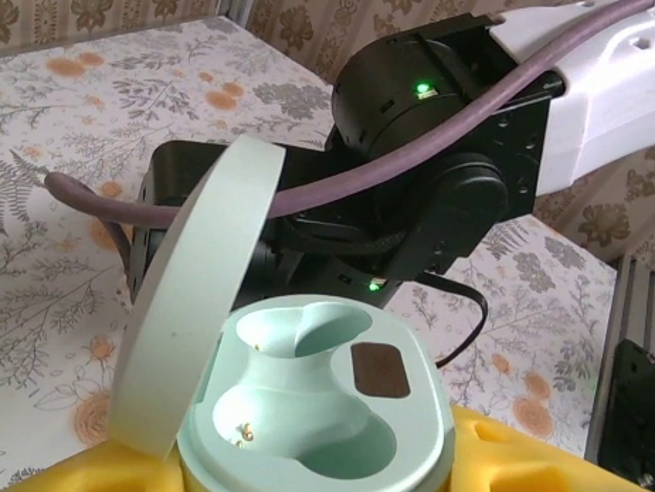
[request] Check if the spot at pixel <430, 331> is closer to camera than the case at pixel <321, 431>. Reply YES or NO.
[reply] NO
[request] I'm trying to tell which is farther from the camera, the spot at pixel <557, 54> or the spot at pixel <251, 421>. Tell me briefly.
[reply] The spot at pixel <557, 54> is further.
[request] Depth to the spot at pixel <644, 27>, please. Answer in mm. Tell me briefly.
[reply] Roughly 203 millimeters from the viewpoint.
[request] Say whether the spot at pixel <204, 121> is located less than 400 millimeters from the camera that shot this. Reply YES or NO.
[reply] NO
[request] Say how far the spot at pixel <644, 27> is from the case at pixel <321, 431>. Answer in mm. Tell me briefly.
[reply] approx 200 millimeters
[request] Checking: how far is the spot at pixel <530, 450> from my camera right now? Answer in mm. Tell me briefly.
[reply] It's roughly 75 millimeters from the lens.
[request] Where along the depth axis is the spot at pixel <340, 92>, counting from the camera? Answer in mm. Tell me briefly.
[reply] Approximately 230 millimeters.
